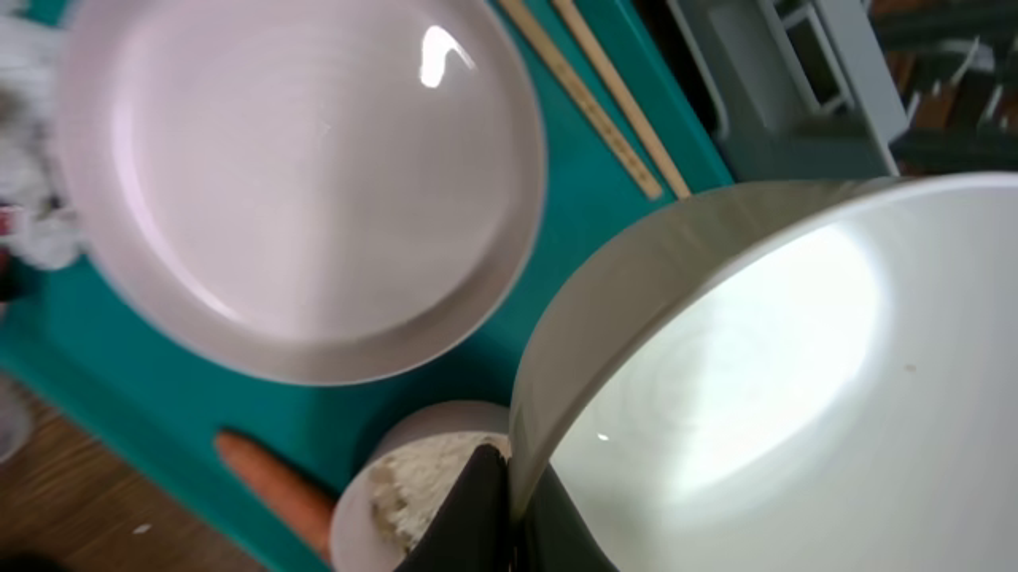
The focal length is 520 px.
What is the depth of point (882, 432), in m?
0.12
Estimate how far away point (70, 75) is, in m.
0.18
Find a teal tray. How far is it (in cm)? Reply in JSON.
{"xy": [153, 398], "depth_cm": 25.0}
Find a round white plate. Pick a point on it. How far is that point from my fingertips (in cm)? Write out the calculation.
Where the fingertips would meet: pixel (505, 470), depth ≈ 9.5 cm
Round white plate: pixel (303, 135), depth ≈ 21.4 cm
Forward = object depth - fingertip depth = 21.4 - 9.5 = 11.9 cm
Right of the fingertips ≈ -8.5 cm
Down from the fingertips ≈ -9.7 cm
Distance = √(forward² + right² + down²) = √(11.9² + (-8.5)² + (-9.7)²) = 17.5 cm
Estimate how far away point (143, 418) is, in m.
0.25
